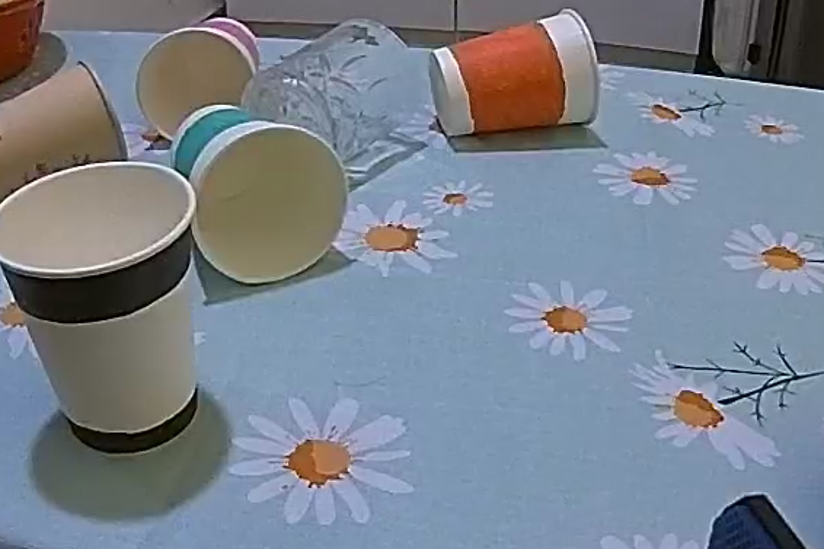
When the tan paper cup at (50, 128) and the teal-banded cup at (268, 187) are compared by distance to the camera, the closer is the teal-banded cup.
The maximum extent of the black-banded paper cup at (82, 213) is roughly 105 millimetres.
In reality, the black-banded paper cup at (82, 213) is 59 millimetres wide.
